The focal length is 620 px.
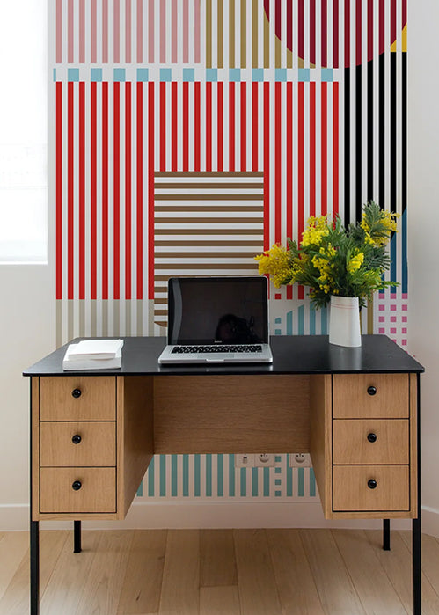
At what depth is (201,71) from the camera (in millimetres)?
2384

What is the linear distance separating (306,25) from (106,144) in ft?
2.97

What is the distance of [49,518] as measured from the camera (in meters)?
1.84

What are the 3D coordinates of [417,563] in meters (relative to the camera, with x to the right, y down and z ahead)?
(0.59, 0.76, 1.87)

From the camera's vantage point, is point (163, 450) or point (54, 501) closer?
point (54, 501)

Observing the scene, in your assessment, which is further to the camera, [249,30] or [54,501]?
[249,30]

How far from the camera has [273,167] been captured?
2414mm

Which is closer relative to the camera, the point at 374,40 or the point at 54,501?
the point at 54,501

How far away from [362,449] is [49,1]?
200 cm

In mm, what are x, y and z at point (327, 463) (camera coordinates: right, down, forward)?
(317, 454, 1838)

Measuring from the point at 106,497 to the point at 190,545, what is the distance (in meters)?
0.69

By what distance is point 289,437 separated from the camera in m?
2.33

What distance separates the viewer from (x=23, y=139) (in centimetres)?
256

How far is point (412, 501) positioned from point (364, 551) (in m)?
0.60

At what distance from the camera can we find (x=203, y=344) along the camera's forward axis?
7.00 ft

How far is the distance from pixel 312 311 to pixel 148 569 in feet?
3.66

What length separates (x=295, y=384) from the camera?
91.8 inches

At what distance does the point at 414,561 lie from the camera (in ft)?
6.16

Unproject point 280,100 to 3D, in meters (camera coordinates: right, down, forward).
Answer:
(0.24, -0.81, 2.39)

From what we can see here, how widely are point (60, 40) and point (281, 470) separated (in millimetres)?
1892

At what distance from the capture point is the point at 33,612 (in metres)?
1.90
